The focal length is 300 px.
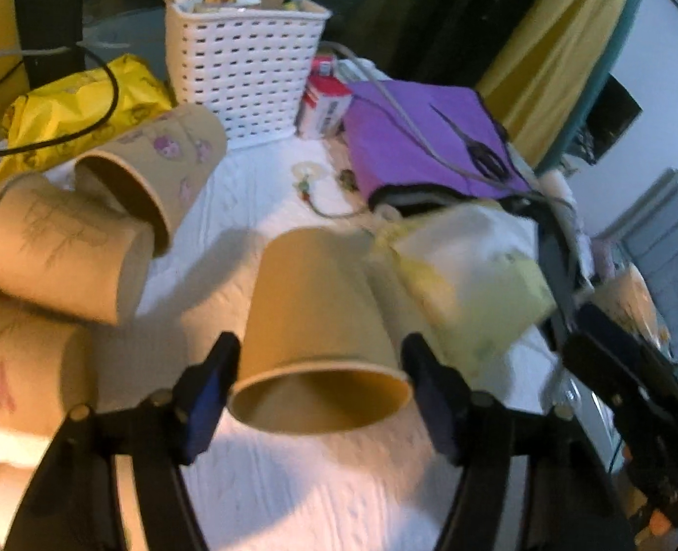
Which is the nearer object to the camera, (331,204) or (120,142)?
(120,142)

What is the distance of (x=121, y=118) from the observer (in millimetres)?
138

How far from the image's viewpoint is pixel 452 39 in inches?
22.15

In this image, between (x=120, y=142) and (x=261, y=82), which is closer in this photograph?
(x=120, y=142)

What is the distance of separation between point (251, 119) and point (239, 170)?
0.04 m

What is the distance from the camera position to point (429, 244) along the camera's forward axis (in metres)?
0.14

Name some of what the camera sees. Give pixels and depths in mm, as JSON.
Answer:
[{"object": "plain tan paper cup", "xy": [317, 319], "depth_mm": 92}, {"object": "white basket", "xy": [243, 68], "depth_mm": 152}]

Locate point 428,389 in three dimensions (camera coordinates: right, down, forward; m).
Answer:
(0.028, 0.035, 0.086)

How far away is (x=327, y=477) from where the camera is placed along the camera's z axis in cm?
13.4

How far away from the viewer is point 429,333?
0.449 feet

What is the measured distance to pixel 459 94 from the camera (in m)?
0.30

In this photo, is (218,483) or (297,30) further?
(297,30)

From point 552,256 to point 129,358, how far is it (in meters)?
0.34

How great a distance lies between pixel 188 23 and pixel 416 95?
24.1 cm

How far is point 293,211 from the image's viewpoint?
204 mm

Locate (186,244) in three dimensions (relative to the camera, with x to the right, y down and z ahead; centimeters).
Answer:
(-9.2, -1.8, 16.6)

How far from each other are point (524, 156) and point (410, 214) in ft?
2.56

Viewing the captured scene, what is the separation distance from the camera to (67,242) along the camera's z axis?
0.09 metres
